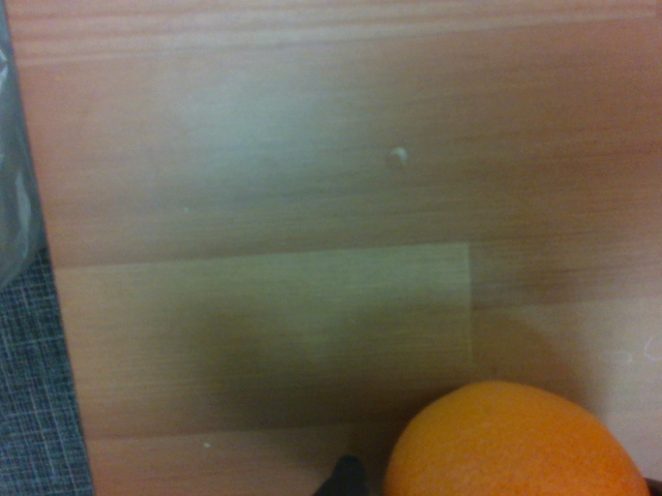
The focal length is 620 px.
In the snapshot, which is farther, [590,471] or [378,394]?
[378,394]

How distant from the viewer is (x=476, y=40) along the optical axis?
127 mm

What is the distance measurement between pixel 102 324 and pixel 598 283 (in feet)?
0.361

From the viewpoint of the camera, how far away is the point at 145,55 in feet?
0.417

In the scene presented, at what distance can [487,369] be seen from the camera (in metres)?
0.144

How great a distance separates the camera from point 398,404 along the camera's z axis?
0.146 metres

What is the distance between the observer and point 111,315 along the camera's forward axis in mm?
141

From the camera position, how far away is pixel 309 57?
0.416 feet

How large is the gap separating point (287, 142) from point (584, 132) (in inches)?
2.43

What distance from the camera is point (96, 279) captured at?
0.453 feet

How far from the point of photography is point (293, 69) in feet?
0.418

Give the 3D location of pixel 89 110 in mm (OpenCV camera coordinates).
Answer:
(-50, -28, 130)

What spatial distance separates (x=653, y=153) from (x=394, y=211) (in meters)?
0.055

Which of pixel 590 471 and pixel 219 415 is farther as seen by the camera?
pixel 219 415

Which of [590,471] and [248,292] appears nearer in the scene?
[590,471]

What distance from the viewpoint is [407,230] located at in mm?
135

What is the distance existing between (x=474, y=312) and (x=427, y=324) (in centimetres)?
1.1

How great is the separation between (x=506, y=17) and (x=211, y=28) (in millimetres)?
59

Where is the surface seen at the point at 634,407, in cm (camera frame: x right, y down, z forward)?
(7.0, 3.7, 14.5)

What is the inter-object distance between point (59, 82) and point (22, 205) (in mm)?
201

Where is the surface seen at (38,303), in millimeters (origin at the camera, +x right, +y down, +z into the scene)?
(-309, 58, 668)
